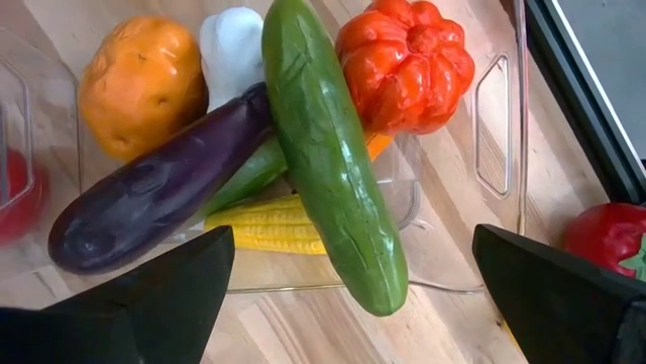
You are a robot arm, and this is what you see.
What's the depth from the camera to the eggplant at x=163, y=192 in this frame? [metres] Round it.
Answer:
Looks like 0.17 m.
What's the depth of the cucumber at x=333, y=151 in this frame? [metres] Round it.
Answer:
Looks like 0.15 m.
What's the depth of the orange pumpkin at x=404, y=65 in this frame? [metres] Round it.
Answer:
Looks like 0.17 m.
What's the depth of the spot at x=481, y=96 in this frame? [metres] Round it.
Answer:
Looks like 0.27 m.
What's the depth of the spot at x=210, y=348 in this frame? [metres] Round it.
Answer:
Looks like 0.25 m.
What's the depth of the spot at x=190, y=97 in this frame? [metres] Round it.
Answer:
Looks like 0.20 m.
